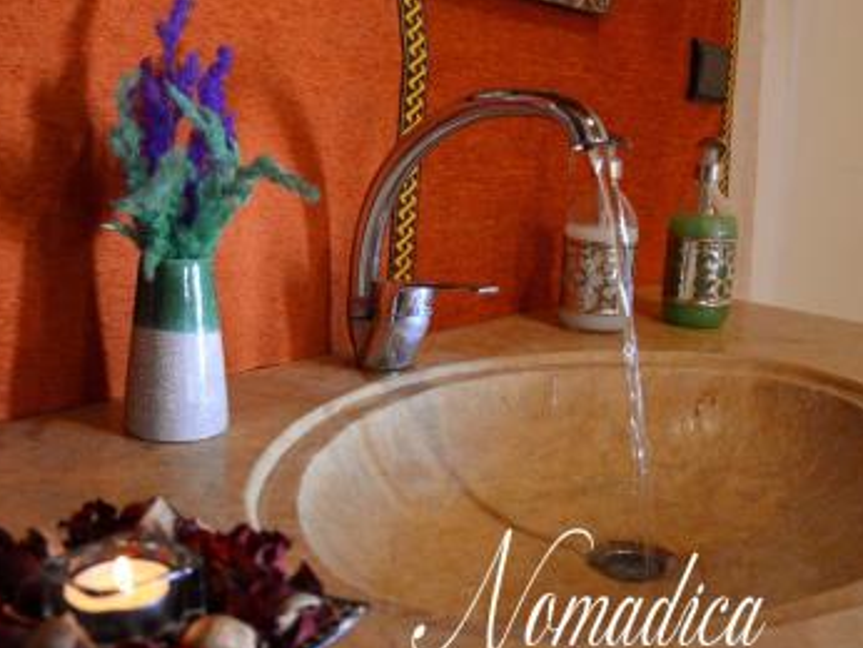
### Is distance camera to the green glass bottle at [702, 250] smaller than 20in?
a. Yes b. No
b

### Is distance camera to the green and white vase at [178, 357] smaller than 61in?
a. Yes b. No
a

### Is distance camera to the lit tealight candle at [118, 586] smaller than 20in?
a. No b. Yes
b

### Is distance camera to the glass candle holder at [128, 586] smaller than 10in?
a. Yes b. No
b

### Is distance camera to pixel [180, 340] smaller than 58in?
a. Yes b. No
a

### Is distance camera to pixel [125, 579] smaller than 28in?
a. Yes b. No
a

